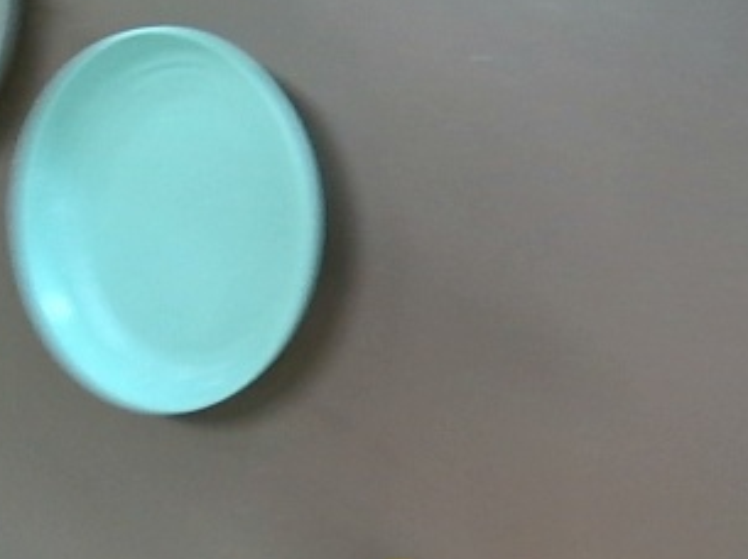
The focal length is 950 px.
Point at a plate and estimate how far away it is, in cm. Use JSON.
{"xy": [165, 185], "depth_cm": 51.0}
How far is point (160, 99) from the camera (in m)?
0.503
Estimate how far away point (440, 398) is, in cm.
46.6
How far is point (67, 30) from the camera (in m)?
0.534
